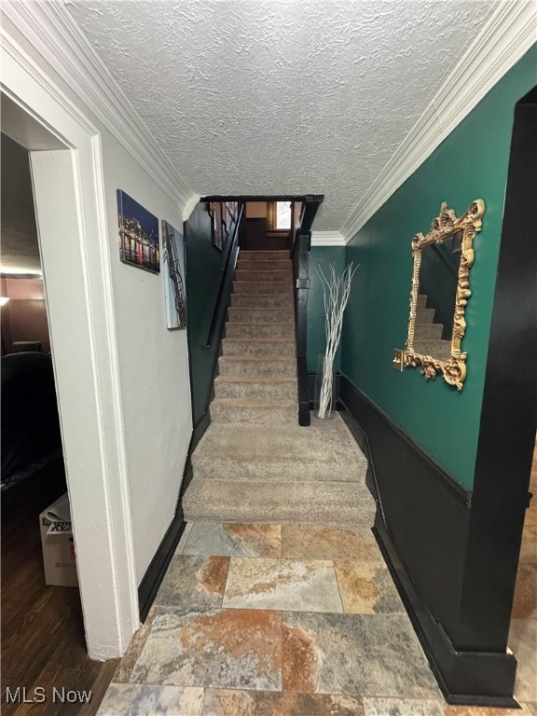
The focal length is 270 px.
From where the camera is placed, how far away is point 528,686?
1.03m

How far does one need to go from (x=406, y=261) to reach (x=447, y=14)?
3.04 feet

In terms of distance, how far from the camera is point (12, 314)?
5125mm

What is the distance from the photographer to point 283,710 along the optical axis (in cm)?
96

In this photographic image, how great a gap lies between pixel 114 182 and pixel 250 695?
81.1 inches

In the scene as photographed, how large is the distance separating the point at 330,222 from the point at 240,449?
2.18 metres

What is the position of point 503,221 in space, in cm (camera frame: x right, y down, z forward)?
(72, -42, 83)

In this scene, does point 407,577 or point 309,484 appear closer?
point 407,577

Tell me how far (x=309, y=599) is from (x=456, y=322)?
57.4 inches

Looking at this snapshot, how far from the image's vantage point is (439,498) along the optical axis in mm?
1132

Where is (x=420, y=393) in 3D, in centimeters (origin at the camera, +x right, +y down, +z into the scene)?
(74, 17, 131)

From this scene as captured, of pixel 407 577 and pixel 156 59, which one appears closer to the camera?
pixel 156 59

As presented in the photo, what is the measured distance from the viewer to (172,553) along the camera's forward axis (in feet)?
5.28

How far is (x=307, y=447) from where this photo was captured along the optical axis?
2.13 meters

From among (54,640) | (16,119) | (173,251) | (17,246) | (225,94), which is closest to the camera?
(16,119)

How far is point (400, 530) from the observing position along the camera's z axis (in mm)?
1480

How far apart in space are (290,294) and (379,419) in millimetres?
2417

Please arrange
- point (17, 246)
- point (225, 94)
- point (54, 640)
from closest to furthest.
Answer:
point (225, 94) → point (54, 640) → point (17, 246)

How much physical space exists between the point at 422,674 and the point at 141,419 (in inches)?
61.8

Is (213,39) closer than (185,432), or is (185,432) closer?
(213,39)

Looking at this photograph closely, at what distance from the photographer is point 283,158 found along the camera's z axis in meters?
1.41

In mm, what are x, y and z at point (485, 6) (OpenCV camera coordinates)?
(571, -925, 711)

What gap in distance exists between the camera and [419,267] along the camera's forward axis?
4.44ft
